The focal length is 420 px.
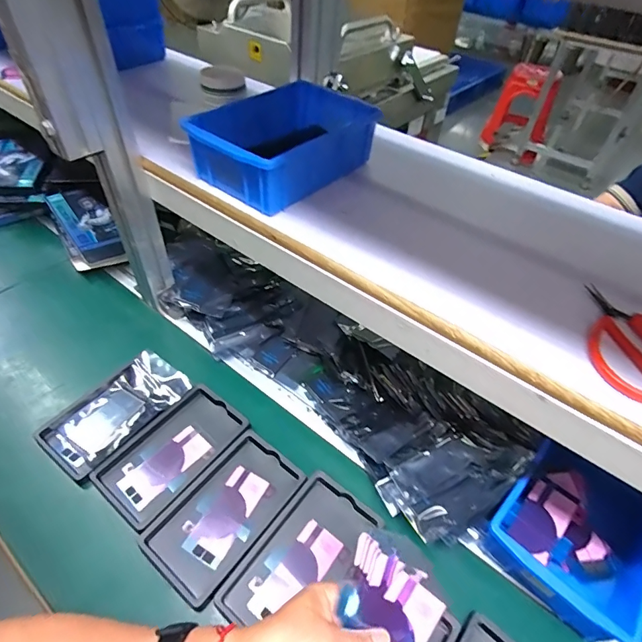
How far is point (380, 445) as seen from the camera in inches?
18.71

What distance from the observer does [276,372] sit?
57.2cm

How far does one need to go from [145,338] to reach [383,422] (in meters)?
0.38

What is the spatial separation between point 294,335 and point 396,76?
3.712 ft

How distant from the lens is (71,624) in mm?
331

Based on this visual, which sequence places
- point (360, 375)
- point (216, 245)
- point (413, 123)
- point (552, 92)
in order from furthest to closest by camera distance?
point (552, 92)
point (413, 123)
point (216, 245)
point (360, 375)

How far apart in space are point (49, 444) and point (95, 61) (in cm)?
41.4

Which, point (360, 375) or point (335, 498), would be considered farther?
point (360, 375)

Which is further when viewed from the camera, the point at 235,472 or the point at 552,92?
the point at 552,92

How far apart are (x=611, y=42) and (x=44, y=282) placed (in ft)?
8.61

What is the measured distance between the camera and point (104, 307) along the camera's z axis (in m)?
0.66

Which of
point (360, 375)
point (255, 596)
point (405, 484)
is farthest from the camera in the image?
point (360, 375)

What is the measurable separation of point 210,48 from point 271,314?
3.353 feet

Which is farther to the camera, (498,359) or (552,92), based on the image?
(552,92)

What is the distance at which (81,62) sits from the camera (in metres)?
0.40

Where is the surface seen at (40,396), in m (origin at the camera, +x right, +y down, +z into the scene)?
(-0.355, 0.095, 0.530)

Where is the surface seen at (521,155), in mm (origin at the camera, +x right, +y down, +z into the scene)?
(1174, -965, 2457)

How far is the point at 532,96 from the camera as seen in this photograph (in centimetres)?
238.3

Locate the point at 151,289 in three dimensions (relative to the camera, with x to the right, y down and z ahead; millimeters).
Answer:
(-255, -47, 631)

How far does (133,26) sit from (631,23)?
236.6cm

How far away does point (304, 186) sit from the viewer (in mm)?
437

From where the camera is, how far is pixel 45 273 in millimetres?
693

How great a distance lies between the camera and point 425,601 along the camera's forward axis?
1.104 ft
